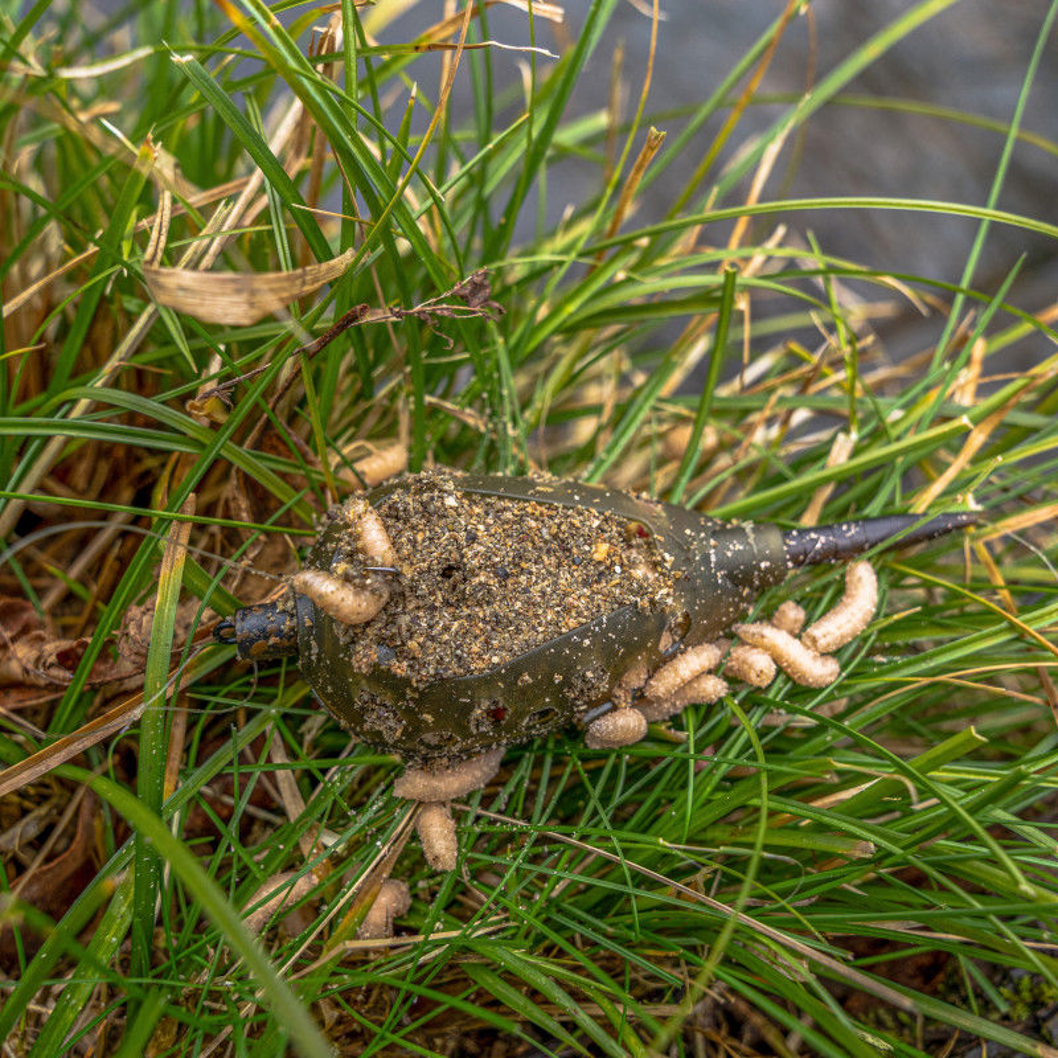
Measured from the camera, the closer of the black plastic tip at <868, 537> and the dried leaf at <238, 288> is the dried leaf.
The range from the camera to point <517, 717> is 5.3 inches.
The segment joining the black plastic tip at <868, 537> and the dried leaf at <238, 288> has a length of 3.4 inches.
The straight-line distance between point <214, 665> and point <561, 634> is 1.8 inches.
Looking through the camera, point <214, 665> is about 5.9 inches away.
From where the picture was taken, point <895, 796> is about 5.8 inches away.
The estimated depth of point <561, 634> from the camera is 5.2 inches.
